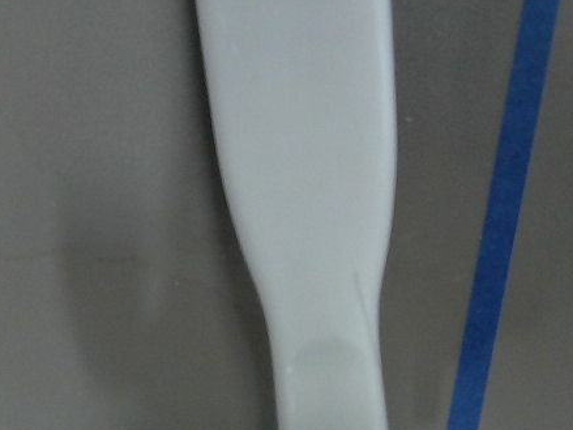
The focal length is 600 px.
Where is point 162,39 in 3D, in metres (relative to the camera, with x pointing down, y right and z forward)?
(-0.050, -0.035, 0.172)

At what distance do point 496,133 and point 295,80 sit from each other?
63 mm

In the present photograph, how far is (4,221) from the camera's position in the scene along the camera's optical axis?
0.179m

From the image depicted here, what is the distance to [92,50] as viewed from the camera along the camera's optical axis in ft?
0.565

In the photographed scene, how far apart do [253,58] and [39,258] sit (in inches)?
3.48

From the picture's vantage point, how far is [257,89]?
15.9 cm

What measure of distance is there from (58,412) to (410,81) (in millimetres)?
149

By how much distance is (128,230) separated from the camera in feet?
0.592

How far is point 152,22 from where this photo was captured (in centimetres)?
17.2

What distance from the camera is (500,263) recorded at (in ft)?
0.606

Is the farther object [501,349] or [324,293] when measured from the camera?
[501,349]

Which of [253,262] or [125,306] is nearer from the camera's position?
[253,262]

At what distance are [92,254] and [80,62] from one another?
0.056 meters

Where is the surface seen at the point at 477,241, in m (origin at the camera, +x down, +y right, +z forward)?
(0.008, 0.057, 0.184)

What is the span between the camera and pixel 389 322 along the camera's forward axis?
0.187 m

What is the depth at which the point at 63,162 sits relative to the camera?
0.177m

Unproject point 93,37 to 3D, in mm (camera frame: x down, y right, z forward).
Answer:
(-50, -55, 172)

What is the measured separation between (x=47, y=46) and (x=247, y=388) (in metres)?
0.118

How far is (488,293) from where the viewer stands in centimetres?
18.6

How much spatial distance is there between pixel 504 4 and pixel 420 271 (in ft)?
0.260

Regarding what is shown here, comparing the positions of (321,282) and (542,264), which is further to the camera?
(542,264)
